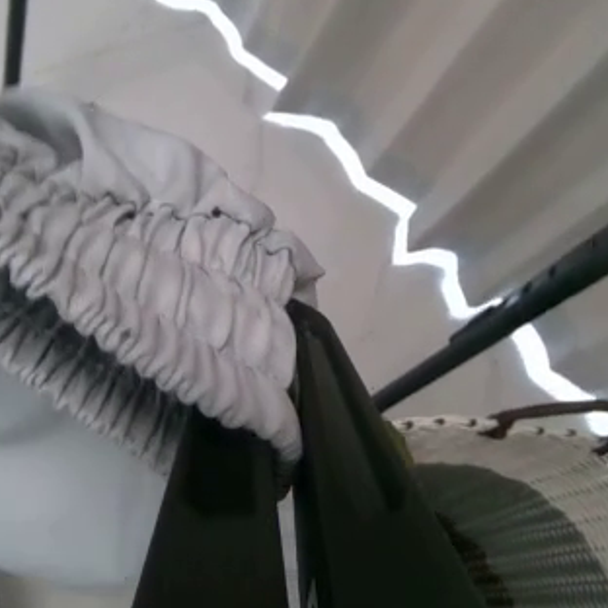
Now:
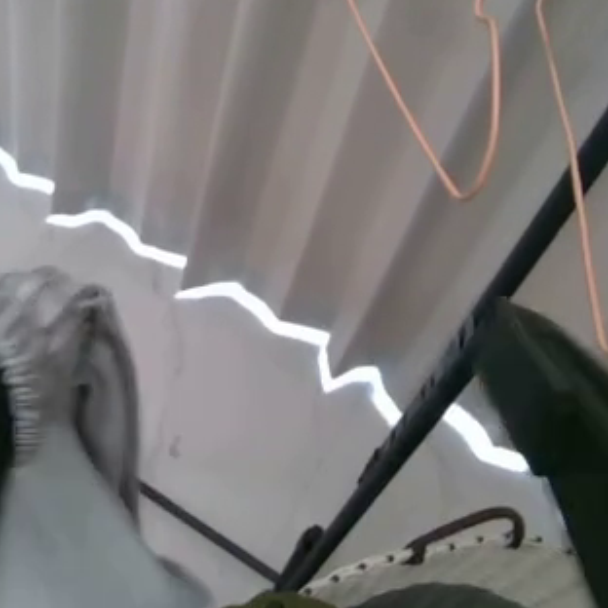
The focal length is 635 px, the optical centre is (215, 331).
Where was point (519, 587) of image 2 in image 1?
[574, 497]
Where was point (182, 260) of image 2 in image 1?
[281, 80]
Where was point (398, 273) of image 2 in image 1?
[526, 151]
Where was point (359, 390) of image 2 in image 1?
[428, 273]
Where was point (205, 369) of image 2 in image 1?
[277, 202]
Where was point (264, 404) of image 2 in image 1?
[328, 256]
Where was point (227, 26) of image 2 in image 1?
out of view
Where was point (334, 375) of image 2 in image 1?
[409, 249]
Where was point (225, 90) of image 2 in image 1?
out of view
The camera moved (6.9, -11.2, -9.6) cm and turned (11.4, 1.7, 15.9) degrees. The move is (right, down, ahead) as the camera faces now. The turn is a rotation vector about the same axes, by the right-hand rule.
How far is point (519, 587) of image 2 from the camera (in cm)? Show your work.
In image 1: (574, 497)
Lens distortion: small
With the camera's turn undone = (574, 497) rotated by (-11.4, -1.7, -15.9) degrees = (620, 525)
Parallax in x = 620 - 519 = 101 px
Pixels from centre = 620 - 215 = 405 px
Depth = (focal length * move right - pixels from centre * move ahead) / parallax = (635 * 6.9 - 405 * (-9.6)) / 101 = (4381.5 - (-3888)) / 101 = 8269.5 / 101 = 81.9 cm
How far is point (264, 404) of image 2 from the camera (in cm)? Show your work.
In image 1: (328, 256)
Lens distortion: small
With the camera's turn undone = (328, 256) rotated by (-11.4, -1.7, -15.9) degrees = (301, 356)
Parallax in y = 356 - 404 = -48 px
Pixels from centre = 356 - 331 = 25 px
Depth = (focal length * move down - pixels from centre * move ahead) / parallax = (635 * (-11.2) - 25 * (-9.6)) / (-48) = (-7112 - (-240)) / (-48) = -6872 / (-48) = 143.2 cm
